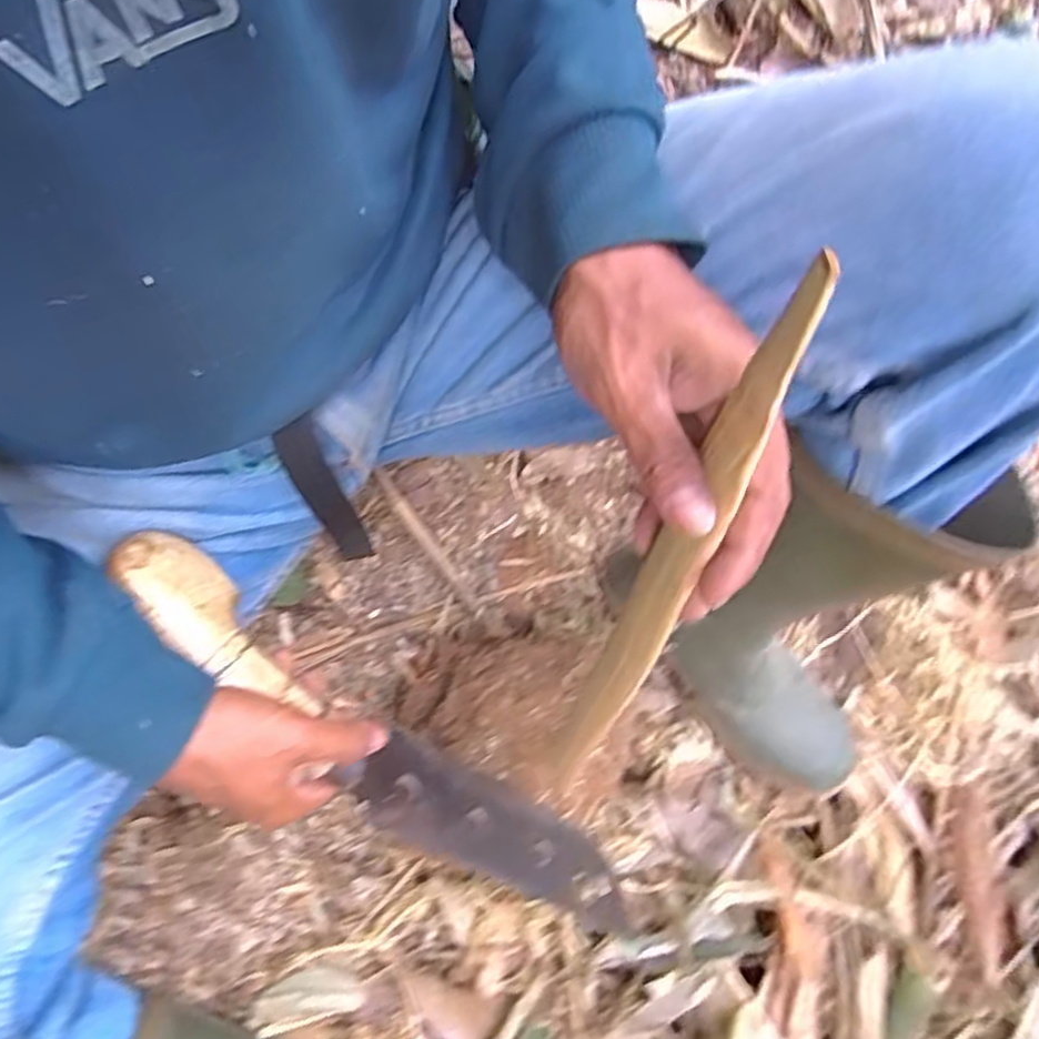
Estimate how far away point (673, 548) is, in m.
0.31
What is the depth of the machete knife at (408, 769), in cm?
43.2
